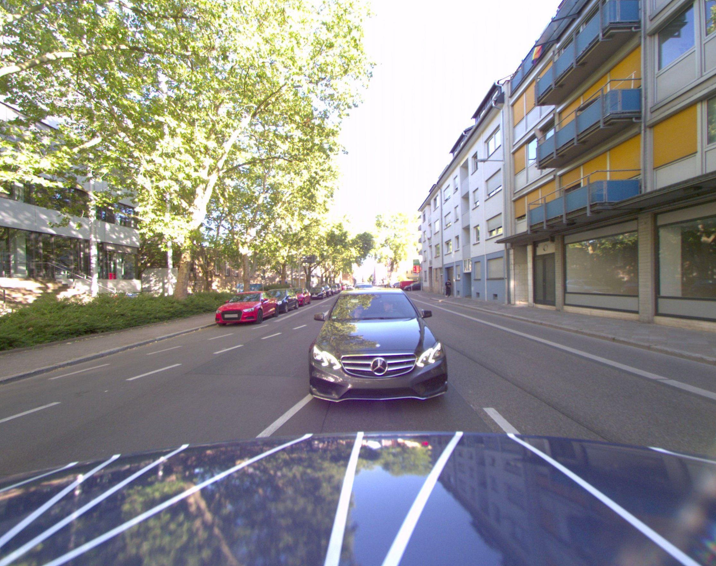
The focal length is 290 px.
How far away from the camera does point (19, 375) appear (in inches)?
240

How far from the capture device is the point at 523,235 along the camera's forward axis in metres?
14.0

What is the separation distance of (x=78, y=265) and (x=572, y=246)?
3206 centimetres

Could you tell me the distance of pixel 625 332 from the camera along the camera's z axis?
8.38 m

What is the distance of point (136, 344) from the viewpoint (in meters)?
9.03

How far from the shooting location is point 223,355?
743 centimetres

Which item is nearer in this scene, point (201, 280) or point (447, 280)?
point (447, 280)

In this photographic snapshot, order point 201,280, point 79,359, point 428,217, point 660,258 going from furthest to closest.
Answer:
point 201,280, point 428,217, point 660,258, point 79,359

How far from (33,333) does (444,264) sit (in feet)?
100

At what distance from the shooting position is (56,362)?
702cm

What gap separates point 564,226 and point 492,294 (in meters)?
9.91

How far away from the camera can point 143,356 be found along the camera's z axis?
793 centimetres

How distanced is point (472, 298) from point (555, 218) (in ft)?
44.1

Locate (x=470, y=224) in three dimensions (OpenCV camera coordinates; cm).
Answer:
(933, -479, 2411)

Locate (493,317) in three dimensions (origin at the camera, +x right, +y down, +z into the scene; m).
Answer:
(6.36, 1.64, 13.56)

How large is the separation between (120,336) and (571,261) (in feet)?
59.1

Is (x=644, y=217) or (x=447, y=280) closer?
(x=644, y=217)

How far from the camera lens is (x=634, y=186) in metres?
8.95

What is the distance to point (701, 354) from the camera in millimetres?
5945

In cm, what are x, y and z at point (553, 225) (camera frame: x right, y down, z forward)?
(751, -221, 1114)

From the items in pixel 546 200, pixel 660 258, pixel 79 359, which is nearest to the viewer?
pixel 79 359

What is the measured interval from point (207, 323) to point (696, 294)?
2182 cm

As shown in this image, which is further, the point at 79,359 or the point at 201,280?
the point at 201,280
